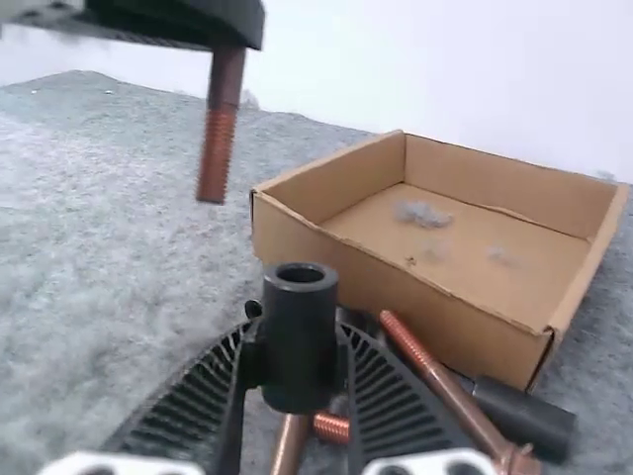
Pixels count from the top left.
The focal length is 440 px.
the black sleeve width estimate	2 centimetres.
range to the black sleeve	10 centimetres.
the black sleeve span	4 centimetres.
